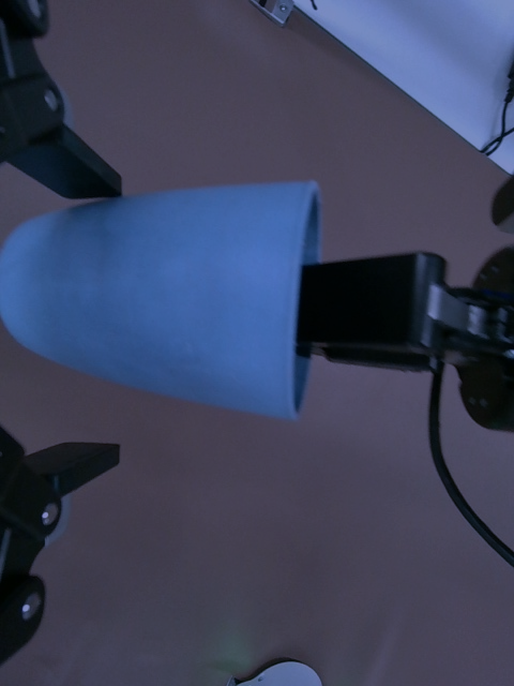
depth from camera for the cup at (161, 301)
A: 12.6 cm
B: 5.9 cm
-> A
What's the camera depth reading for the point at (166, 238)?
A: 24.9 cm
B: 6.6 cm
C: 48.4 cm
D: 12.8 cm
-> D
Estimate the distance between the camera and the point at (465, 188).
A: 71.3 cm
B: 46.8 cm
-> A
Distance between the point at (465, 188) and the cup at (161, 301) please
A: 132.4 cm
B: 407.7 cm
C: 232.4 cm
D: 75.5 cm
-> D
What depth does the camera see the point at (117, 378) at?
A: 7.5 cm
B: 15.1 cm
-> B
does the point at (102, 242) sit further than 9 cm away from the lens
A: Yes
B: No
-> A
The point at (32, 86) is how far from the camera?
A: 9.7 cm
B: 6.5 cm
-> A
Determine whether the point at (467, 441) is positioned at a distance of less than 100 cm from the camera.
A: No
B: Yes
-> B
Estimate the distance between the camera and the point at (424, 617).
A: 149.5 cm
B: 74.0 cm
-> B
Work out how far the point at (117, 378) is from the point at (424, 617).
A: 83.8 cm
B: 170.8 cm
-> A
